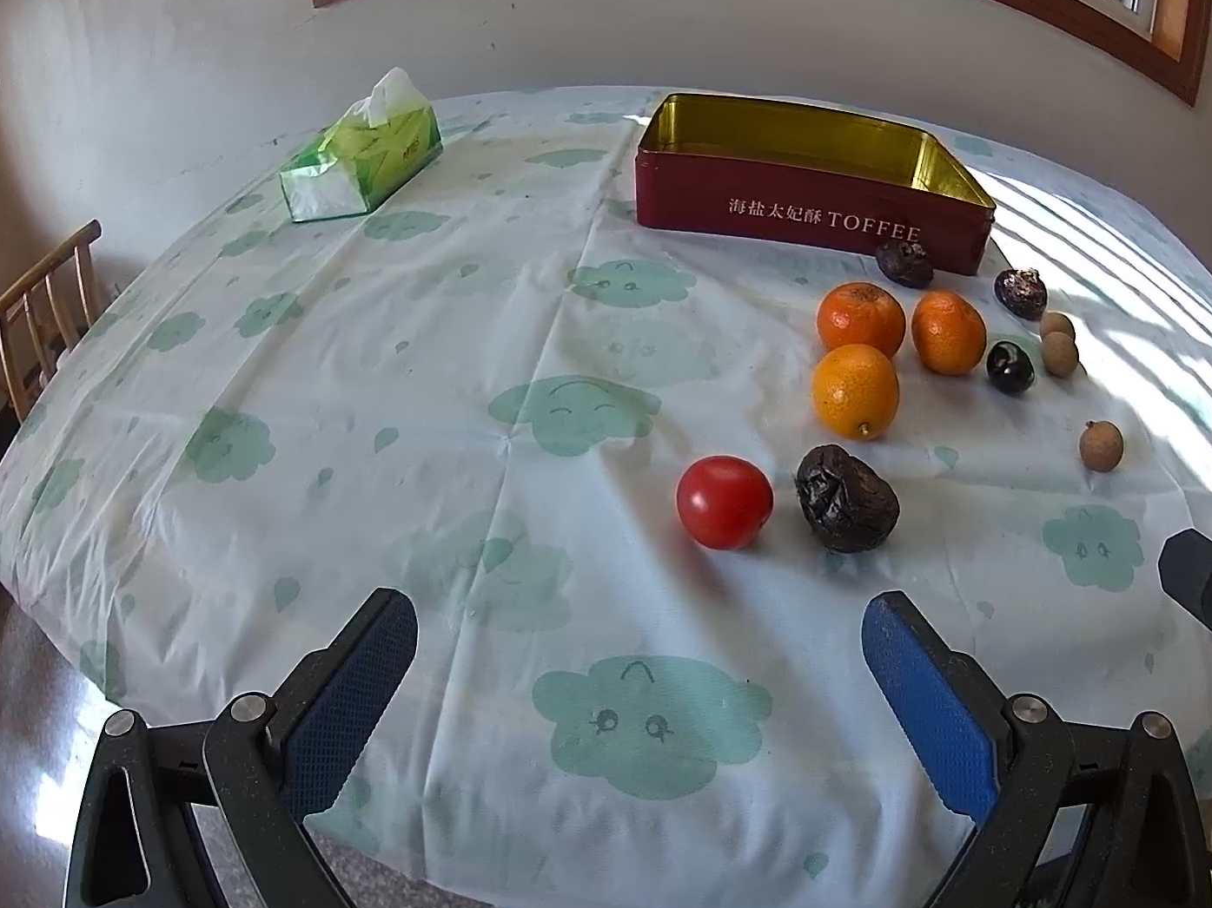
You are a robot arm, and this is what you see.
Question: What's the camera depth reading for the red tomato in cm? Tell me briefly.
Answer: Its depth is about 16.2 cm.

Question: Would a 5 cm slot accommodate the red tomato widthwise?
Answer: Yes

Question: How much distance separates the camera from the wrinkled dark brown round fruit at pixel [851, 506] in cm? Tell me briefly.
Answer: Close to 15.3 cm.

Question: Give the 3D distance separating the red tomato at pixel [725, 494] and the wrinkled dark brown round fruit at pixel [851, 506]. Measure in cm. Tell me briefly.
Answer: Best guess: 3.9 cm.

